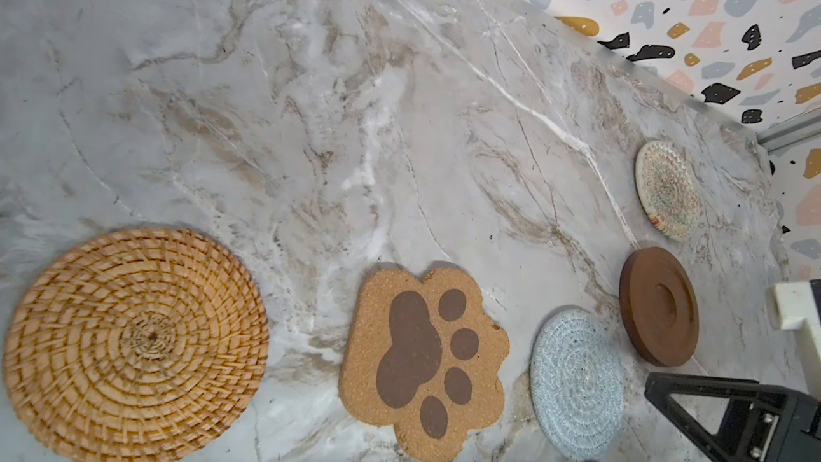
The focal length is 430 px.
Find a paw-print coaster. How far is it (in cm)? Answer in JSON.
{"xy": [427, 354], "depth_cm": 27.9}
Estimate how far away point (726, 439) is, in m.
0.283
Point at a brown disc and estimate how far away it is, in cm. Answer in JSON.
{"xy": [659, 312], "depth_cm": 41.6}
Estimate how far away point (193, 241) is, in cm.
22.5
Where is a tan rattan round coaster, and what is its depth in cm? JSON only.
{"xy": [138, 330], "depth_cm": 20.6}
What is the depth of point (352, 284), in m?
0.270
